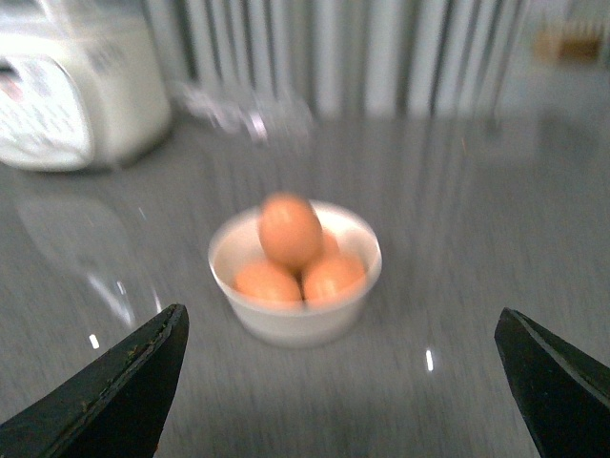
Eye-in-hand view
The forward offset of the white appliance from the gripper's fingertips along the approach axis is 36.6 cm.
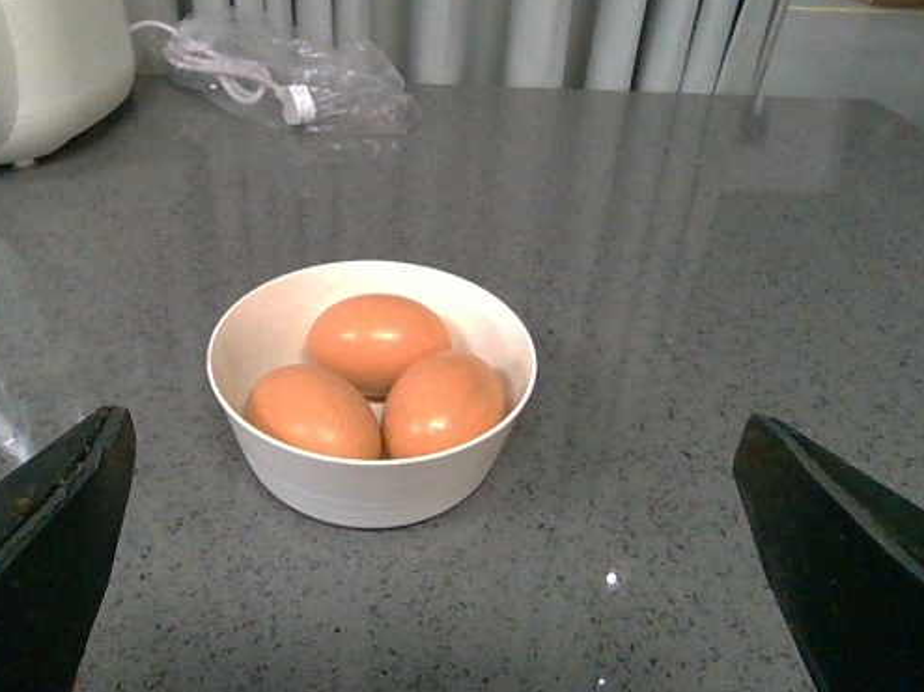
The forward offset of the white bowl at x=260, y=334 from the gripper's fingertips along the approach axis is 16.8 cm.
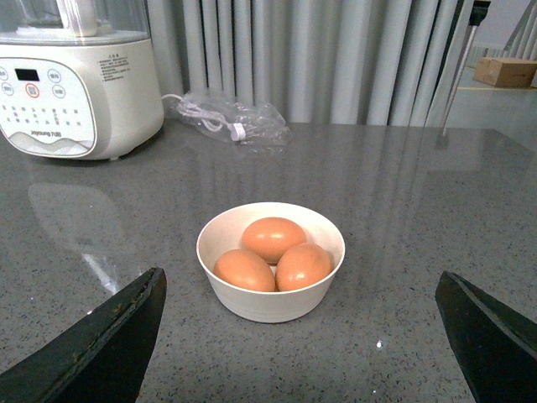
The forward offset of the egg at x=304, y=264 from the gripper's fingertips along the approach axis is 12.0 cm.
